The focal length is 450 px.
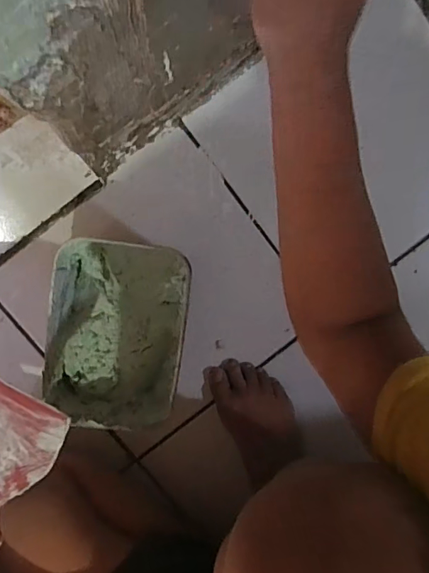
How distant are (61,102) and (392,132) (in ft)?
1.427

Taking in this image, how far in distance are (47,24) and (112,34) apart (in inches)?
2.55

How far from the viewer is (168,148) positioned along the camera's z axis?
52.6cm

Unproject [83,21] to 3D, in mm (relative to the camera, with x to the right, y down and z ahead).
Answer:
(-68, -139, 235)

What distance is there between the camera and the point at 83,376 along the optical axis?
51.3 cm

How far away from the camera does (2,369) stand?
0.550 metres

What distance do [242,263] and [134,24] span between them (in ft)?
1.022

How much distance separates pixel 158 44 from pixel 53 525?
1.482ft

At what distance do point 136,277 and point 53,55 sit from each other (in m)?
0.288

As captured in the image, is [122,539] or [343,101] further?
[122,539]

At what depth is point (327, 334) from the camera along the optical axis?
319 millimetres

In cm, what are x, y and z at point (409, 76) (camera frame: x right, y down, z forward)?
(23.6, -25.4, 54.5)

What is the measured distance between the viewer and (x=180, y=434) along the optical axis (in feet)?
1.992

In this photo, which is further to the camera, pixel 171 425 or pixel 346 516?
pixel 171 425

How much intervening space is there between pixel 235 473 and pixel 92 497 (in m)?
0.202

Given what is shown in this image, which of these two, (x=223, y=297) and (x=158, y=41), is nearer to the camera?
(x=158, y=41)

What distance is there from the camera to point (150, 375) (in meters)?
0.539

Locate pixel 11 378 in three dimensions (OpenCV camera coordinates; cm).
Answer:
(-24.9, 11.2, 55.2)

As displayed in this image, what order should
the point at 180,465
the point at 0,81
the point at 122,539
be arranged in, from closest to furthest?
the point at 0,81 → the point at 122,539 → the point at 180,465

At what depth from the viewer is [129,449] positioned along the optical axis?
0.572 m

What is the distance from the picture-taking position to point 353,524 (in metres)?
0.195

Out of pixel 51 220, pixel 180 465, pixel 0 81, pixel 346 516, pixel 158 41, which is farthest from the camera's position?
pixel 180 465

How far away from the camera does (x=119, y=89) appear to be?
1.158 feet
